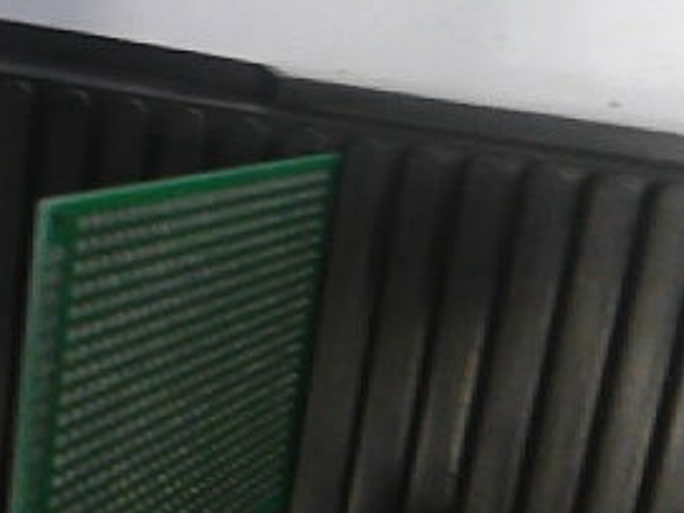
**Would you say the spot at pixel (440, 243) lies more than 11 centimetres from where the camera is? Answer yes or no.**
Yes

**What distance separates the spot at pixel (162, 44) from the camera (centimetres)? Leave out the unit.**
22.9

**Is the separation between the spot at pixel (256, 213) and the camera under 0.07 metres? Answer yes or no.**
No

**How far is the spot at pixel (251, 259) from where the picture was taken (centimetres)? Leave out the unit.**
17.4

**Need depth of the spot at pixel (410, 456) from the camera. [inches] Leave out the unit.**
8.0

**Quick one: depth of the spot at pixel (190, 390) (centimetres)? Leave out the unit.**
16.5

